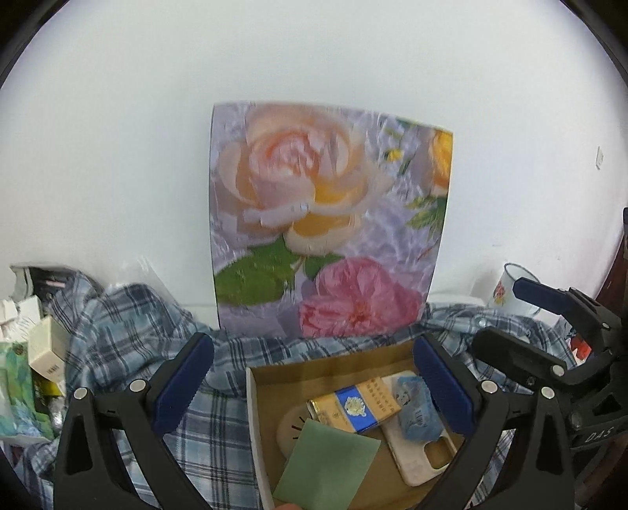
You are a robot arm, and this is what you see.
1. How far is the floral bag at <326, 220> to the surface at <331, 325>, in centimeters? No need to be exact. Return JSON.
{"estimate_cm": 14}
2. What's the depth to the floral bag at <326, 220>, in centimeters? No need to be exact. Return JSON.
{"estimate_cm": 27}
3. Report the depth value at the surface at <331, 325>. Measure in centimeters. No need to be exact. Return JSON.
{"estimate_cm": 32}
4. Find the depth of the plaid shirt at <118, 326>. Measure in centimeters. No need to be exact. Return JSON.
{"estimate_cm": 21}
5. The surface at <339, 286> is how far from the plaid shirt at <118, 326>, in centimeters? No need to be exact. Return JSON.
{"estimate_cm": 28}
